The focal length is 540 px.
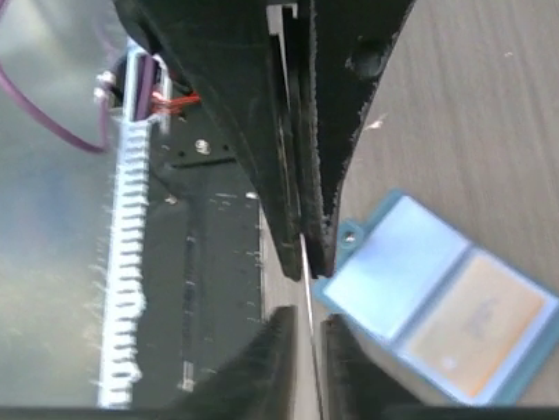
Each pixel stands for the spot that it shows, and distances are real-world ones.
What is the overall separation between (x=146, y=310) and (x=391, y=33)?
14.56 inches

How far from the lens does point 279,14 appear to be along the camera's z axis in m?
0.102

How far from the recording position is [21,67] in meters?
0.577

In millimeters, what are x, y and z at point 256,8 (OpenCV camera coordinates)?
(-4, -31, 88)

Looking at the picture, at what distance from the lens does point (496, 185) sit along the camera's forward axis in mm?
402

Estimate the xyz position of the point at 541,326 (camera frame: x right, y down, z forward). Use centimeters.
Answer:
(17.5, 7.8, 34.5)

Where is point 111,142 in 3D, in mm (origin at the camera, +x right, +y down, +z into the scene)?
(-152, -60, 506)

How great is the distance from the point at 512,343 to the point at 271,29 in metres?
0.313

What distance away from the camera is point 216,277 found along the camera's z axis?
0.425 metres

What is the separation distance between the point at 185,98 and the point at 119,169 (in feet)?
0.279

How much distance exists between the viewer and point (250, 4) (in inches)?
3.43

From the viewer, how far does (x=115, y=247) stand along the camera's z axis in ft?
1.501

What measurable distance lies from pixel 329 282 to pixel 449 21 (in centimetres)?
25.9

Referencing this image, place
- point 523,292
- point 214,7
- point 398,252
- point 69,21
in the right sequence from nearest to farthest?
point 214,7 → point 523,292 → point 398,252 → point 69,21

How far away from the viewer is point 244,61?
0.099 meters

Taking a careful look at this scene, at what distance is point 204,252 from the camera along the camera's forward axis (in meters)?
0.436

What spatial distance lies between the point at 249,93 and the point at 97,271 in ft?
1.250

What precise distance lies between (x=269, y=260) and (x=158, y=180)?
12.7cm

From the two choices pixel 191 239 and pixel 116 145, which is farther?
pixel 116 145

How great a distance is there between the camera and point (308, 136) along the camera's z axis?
119mm

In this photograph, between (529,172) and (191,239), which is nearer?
(529,172)

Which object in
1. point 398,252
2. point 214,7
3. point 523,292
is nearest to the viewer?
point 214,7

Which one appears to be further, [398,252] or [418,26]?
[418,26]
